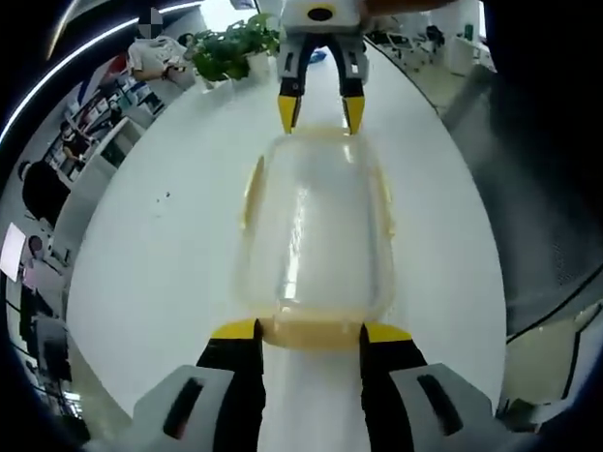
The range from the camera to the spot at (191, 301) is 25.1 centimeters.
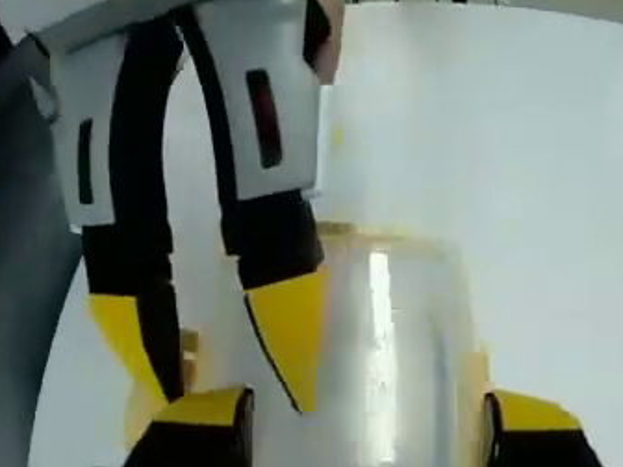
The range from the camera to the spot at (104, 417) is 21.3 centimeters.
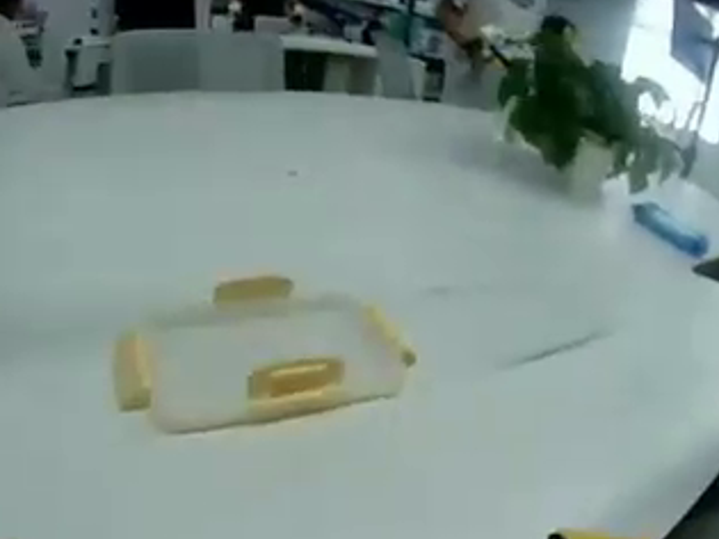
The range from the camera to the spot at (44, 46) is 259.1 centimeters.
